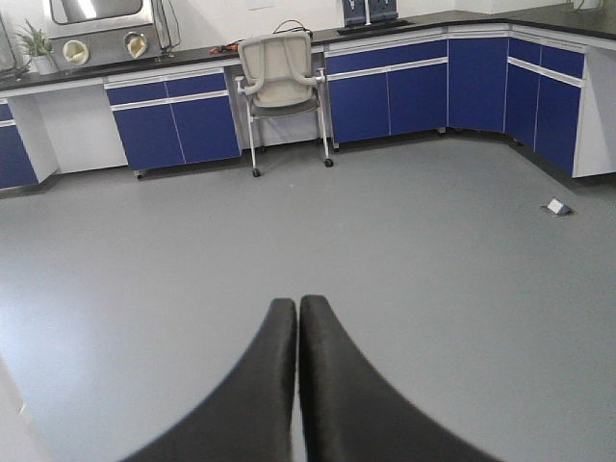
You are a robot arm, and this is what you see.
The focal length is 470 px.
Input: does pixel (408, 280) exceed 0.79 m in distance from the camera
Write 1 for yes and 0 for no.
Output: 1
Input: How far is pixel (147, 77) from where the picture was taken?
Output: 3.04 m
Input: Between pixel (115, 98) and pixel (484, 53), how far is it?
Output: 2.31 m
